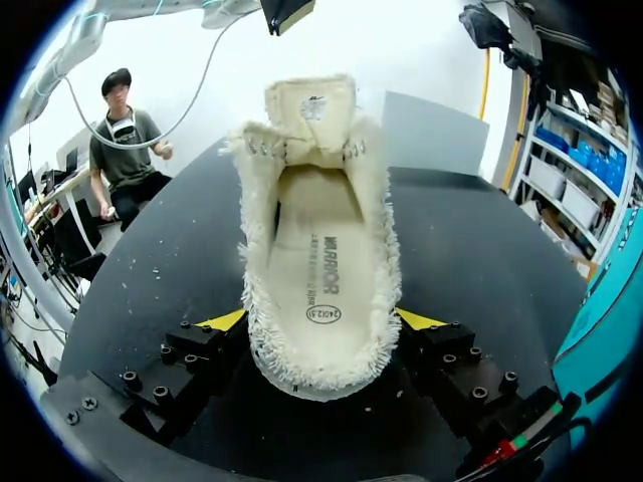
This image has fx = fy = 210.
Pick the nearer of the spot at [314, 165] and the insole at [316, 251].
The insole at [316, 251]

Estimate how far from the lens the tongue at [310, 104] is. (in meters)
0.140 meters

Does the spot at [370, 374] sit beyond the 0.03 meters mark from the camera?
Yep

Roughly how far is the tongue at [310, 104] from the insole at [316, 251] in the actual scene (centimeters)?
11.1 centimeters

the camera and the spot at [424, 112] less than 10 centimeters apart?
Nope

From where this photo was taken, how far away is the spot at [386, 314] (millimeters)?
87 millimeters

